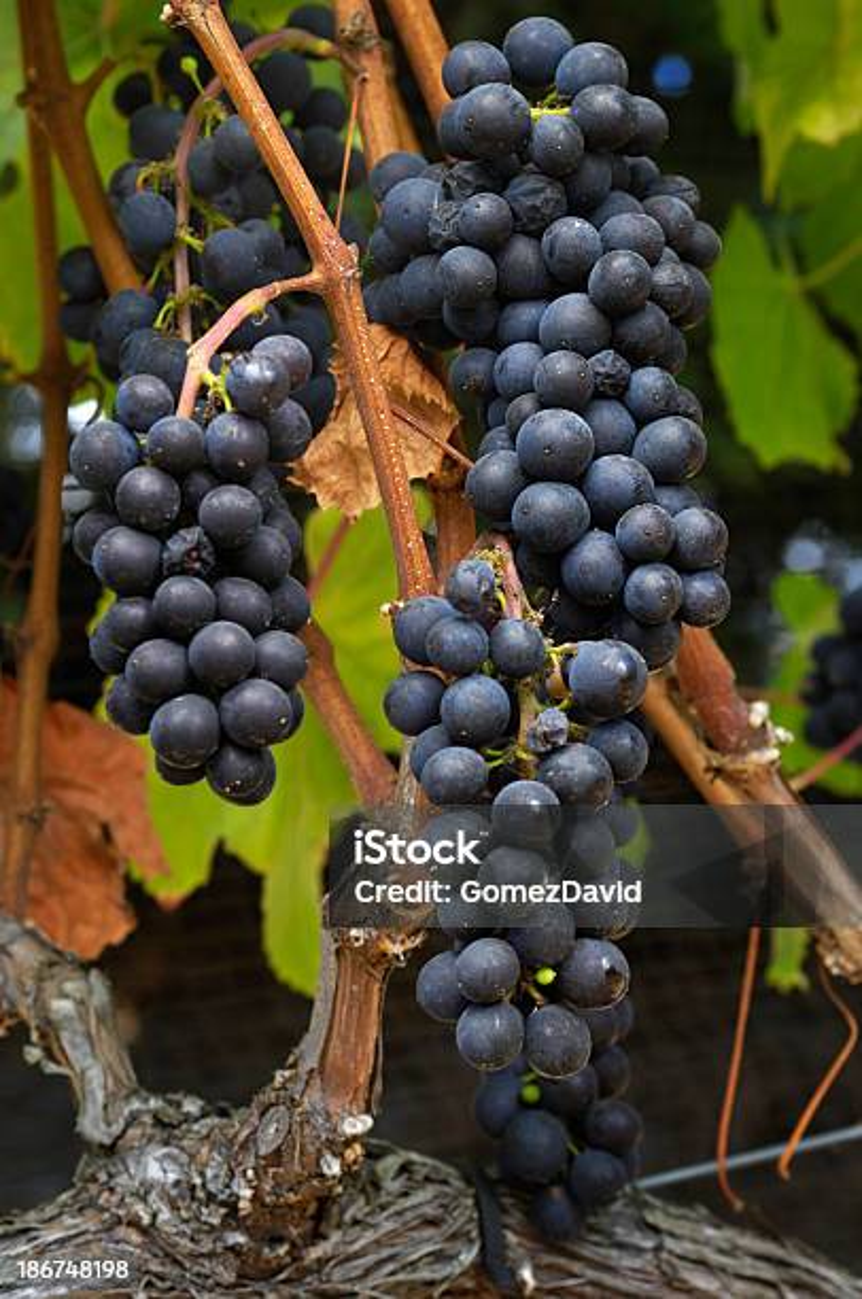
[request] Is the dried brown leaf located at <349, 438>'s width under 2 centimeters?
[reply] No
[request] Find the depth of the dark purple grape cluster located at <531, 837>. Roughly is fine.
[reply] ~47 centimeters
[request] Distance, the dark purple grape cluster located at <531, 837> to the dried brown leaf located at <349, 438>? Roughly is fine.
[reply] ~13 centimeters
